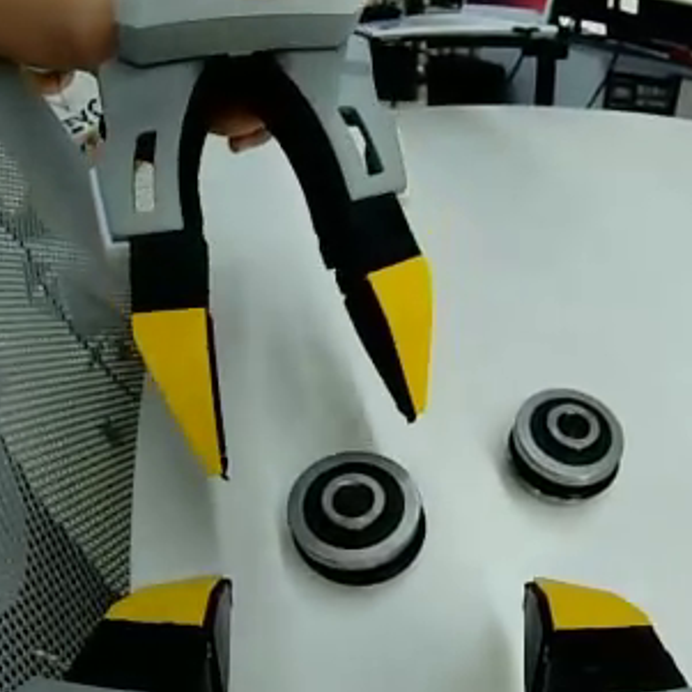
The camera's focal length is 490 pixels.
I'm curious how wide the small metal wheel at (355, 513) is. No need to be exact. The small metal wheel at (355, 513) has a width of 4 cm.
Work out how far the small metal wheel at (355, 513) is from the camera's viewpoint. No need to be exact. From the viewpoint of this photo, the small metal wheel at (355, 513) is 14 cm away.
